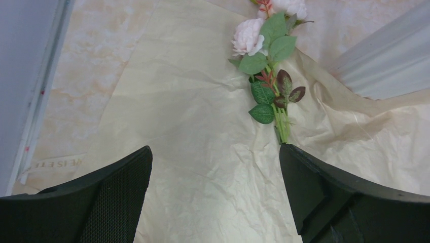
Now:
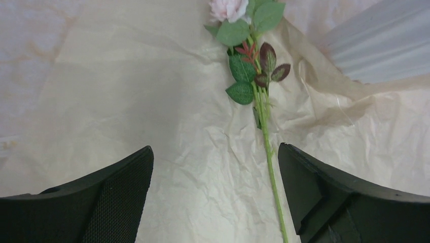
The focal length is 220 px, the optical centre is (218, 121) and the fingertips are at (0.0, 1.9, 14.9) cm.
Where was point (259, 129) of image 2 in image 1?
[281, 145]
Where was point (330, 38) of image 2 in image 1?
[340, 62]
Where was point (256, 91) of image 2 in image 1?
[276, 112]
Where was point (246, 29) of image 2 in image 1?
[264, 59]
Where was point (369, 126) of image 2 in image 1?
[389, 140]
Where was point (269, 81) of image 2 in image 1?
[287, 103]
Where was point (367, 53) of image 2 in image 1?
[372, 73]
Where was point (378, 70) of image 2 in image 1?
[384, 87]
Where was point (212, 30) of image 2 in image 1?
[235, 63]
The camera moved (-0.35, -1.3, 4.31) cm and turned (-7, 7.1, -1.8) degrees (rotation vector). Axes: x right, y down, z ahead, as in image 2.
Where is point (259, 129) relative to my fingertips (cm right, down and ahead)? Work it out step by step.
Same point in image 1: (281, 145)
Lens distortion: small, but the parallax is too slight for a reliable depth
Depth ≈ 30.9 cm
Right of the camera = (x − centre x) × depth ÷ focal length = (259 − 218) × 30.9 ÷ 220 = 5.8 cm
Down from the camera = (y − centre y) × depth ÷ focal length = (129 − 121) × 30.9 ÷ 220 = 1.1 cm
From the fingertips = (right, down, depth) − fingertips = (5.8, 1.1, 30.9) − (0.0, 1.9, 14.9) = (5.8, -0.8, 16.0) cm
Between the fingers? no
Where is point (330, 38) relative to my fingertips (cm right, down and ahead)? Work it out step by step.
Same point in image 1: (340, 62)
Lens distortion: small
Without the rotation = (340, 62) rotated by (7, -7.1, 1.8) degrees = (312, 40)
Parallax in x = 312 − 330 = -18 px
Pixels from centre = 312 − 218 = 94 px
Depth = (focal length × move right − pixels from centre × move ahead) ÷ parallax = (220 × (-0.35) − 94 × 4.31) ÷ (-18) = (-77 − 405.14) ÷ (-18) = -482.14 ÷ (-18) = 26.8 cm
Right of the camera ≈ 13.9 cm
Down from the camera ≈ -10.2 cm
From the fingertips = (right, down, depth) − fingertips = (13.9, -10.2, 26.8) − (0.0, 1.9, 14.9) = (13.9, -12.1, 11.9) cm
Between the fingers? no
